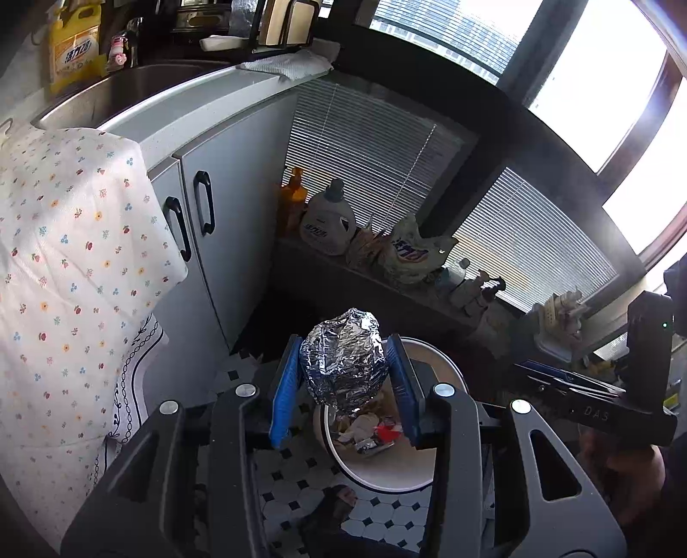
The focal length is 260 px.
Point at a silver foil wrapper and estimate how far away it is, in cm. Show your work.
Location: (342, 353)
Endpoints: (305, 373), (383, 350)
Span in pixels = √((383 − 305)² + (373 − 350)²) = 81 px
True span ≈ 3.5 cm
Distance = focal length × true span / span in pixels = 260 × 3.5 / 81 = 11.2 cm
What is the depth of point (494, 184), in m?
0.605
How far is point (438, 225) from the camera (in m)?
0.768
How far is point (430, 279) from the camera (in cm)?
85.2
